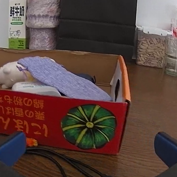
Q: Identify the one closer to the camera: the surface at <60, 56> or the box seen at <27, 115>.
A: the box seen at <27, 115>
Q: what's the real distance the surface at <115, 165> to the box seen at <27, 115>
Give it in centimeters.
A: around 11 centimeters
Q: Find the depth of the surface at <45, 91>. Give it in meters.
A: around 0.25 meters
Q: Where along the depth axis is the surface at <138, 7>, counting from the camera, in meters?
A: around 0.66 meters
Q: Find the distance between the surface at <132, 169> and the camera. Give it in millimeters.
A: around 204 millimeters
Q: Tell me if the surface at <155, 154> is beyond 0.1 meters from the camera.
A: yes
